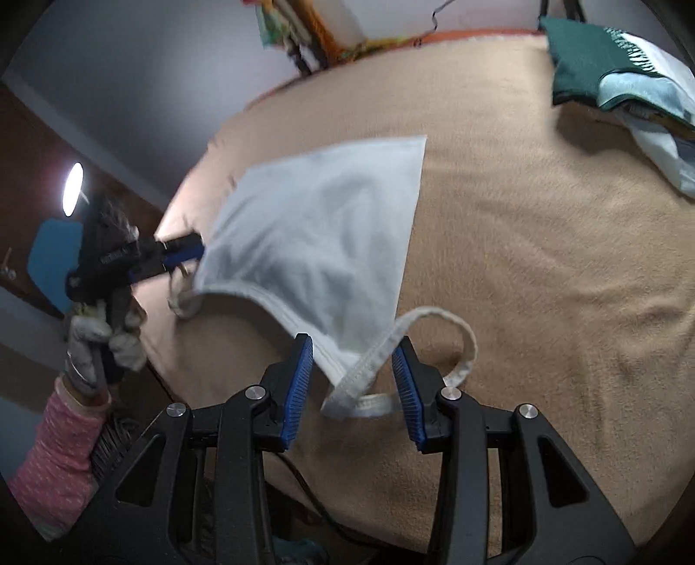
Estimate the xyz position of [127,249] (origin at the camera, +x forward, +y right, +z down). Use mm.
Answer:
(182, -204, -24)

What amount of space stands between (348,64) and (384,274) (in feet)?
1.43

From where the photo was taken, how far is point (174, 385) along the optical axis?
0.22 meters

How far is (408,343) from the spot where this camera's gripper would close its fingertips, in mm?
36

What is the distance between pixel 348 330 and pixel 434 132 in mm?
172

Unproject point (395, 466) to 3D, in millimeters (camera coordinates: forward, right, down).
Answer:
(108, 24, 97)

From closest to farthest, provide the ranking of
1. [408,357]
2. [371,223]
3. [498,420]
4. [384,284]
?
[498,420] → [408,357] → [384,284] → [371,223]

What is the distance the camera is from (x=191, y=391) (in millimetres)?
201

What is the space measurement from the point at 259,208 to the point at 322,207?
0.08 meters

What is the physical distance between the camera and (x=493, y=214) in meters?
0.14

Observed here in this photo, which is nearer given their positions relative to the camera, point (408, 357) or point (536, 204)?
point (408, 357)

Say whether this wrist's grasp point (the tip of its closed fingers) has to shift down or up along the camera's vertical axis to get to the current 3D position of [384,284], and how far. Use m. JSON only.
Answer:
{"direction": "up", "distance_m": 0.031}

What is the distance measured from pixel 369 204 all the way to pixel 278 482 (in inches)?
7.73

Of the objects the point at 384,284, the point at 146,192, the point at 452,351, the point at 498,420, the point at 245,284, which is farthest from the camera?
the point at 146,192

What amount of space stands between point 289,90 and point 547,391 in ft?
1.90

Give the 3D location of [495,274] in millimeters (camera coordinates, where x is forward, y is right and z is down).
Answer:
(126, 78, -1)

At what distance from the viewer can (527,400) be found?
0.307 ft

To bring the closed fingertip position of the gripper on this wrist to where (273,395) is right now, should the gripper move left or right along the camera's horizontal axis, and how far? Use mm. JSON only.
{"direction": "left", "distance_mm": 24}

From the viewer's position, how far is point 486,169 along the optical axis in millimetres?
153

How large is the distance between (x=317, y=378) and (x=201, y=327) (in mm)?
146

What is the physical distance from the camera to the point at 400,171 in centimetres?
18.4

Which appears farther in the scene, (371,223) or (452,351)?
(371,223)

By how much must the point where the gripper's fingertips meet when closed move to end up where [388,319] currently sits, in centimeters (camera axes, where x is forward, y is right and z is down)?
(0.3, 1.9, -1.4)

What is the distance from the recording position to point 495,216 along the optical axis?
0.454 ft

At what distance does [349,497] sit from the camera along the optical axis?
0.356 feet

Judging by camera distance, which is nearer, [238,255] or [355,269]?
[355,269]

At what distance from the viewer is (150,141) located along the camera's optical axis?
0.85m
